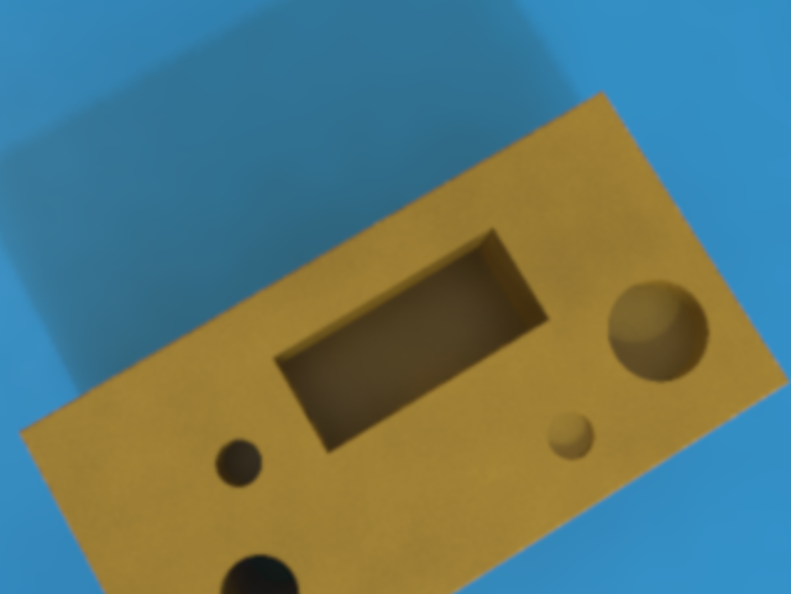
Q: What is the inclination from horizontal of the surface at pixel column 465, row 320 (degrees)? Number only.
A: 0
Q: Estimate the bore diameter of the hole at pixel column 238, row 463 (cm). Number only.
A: 1
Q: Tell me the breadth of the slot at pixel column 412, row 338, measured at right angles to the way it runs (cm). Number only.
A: 2
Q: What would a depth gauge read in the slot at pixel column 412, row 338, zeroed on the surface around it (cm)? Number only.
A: 3
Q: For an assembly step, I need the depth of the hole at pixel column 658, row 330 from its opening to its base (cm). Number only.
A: 1
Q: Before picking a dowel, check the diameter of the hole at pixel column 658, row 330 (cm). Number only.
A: 2
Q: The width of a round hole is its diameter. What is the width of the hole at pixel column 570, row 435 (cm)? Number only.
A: 1
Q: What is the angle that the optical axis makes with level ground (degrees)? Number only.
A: 84
